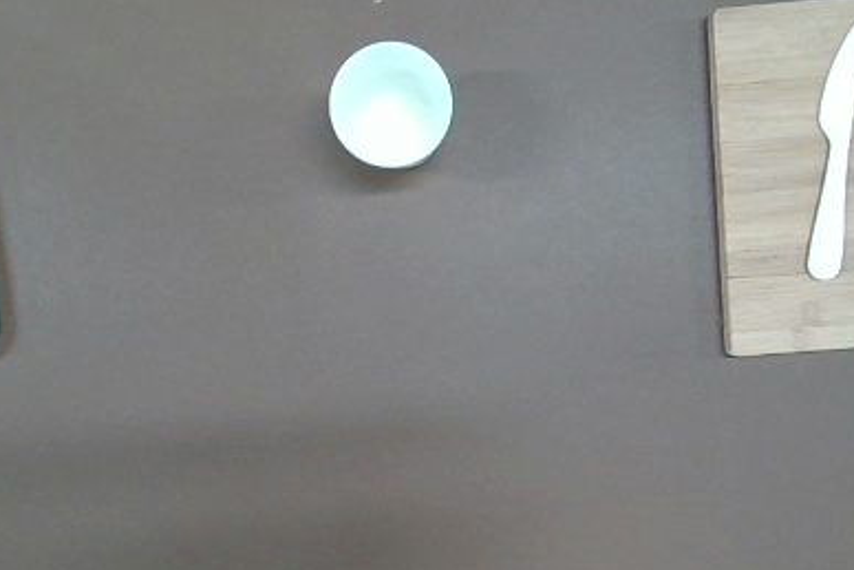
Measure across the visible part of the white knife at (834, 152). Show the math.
Real size ≈ 16.9 cm
Edge pixels: (819, 279), (849, 31)
Size in pixels = √((849 - 819)² + (279 - 31)²) = 250 px
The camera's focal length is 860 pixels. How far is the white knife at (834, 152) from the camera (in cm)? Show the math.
Depth = focal length · real size / size in pixels = 860 · 16.9 / 250 = 58.1 cm
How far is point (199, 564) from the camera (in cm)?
64.5
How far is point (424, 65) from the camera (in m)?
0.539
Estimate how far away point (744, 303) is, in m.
0.601
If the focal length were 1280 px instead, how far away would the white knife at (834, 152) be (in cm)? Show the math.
Depth = focal length · real size / size in pixels = 1280 · 16.9 / 250 = 86.5 cm
